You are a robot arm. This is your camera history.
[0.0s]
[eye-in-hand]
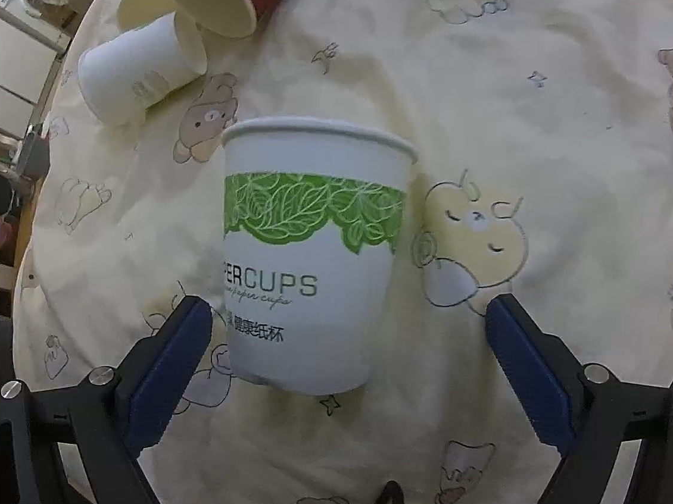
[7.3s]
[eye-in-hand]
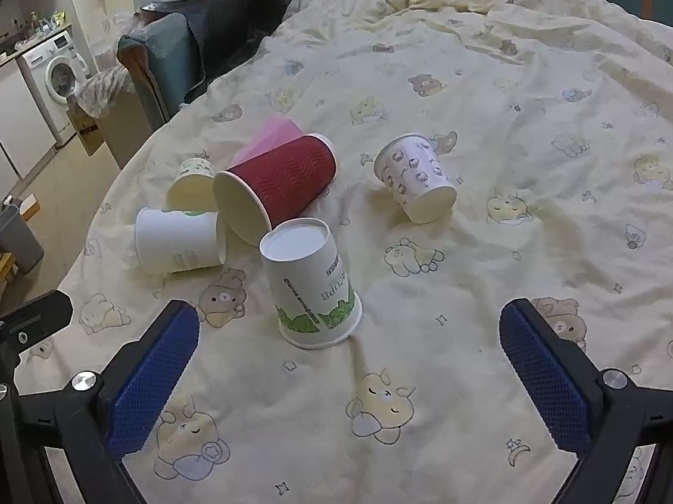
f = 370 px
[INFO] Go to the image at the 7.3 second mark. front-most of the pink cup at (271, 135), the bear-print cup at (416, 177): bear-print cup
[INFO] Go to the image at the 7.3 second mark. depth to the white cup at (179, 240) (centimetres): 31.2
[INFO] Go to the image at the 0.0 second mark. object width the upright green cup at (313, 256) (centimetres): 5.5
